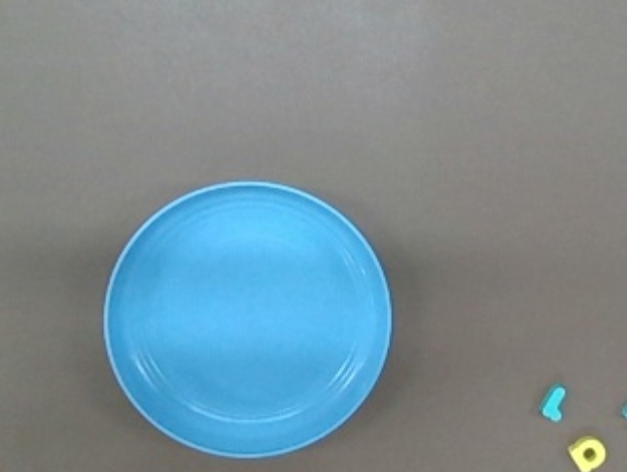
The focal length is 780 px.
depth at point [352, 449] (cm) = 58.9
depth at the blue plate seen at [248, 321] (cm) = 56.4
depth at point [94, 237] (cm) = 55.1
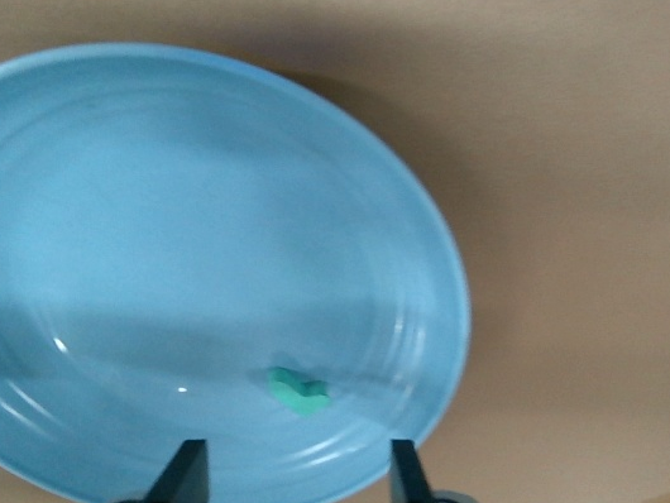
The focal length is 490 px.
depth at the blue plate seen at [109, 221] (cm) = 16.7
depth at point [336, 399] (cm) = 20.6
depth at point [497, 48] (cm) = 14.9
